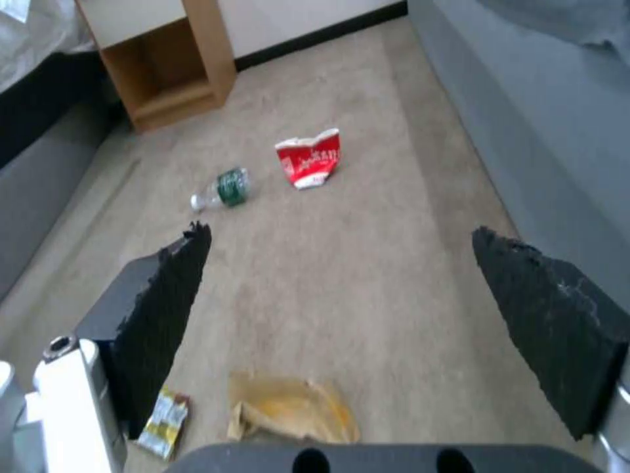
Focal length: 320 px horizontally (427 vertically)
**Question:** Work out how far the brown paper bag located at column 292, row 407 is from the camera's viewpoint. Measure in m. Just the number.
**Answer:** 0.42

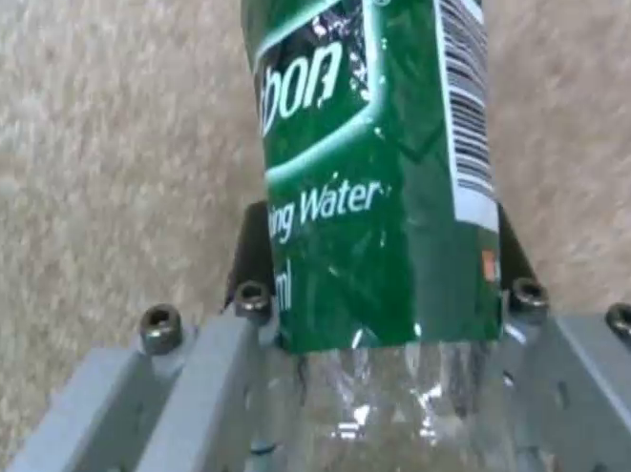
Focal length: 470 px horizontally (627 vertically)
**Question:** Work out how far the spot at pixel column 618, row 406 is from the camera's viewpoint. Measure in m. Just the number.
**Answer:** 0.07

